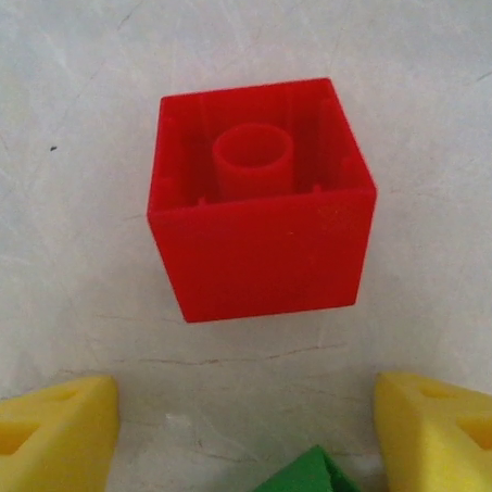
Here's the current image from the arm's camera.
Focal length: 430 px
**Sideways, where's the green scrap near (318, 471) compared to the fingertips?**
0.6 inches right

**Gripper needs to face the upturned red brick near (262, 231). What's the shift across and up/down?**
0.1 inches right / 1.8 inches up

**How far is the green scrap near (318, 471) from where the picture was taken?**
3.4 inches

